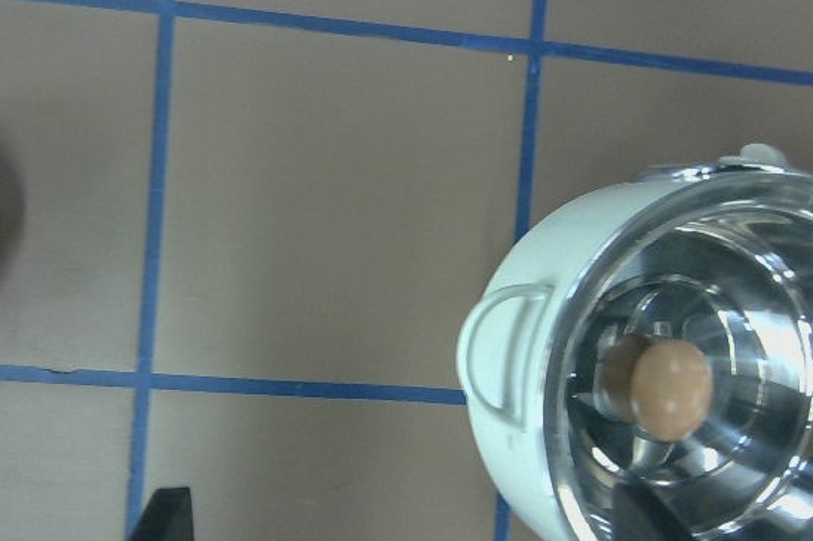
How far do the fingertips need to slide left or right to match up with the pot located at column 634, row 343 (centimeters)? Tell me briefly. Maybe 16.2 cm right.
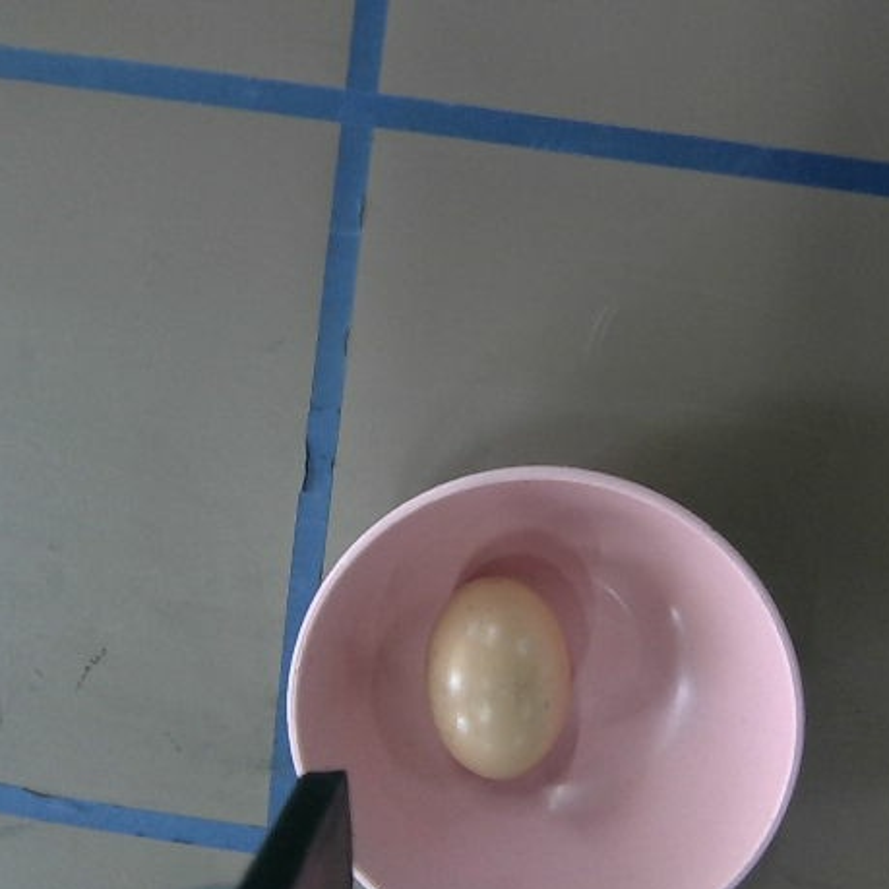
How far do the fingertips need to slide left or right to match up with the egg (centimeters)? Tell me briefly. Maybe 2.7 cm left.
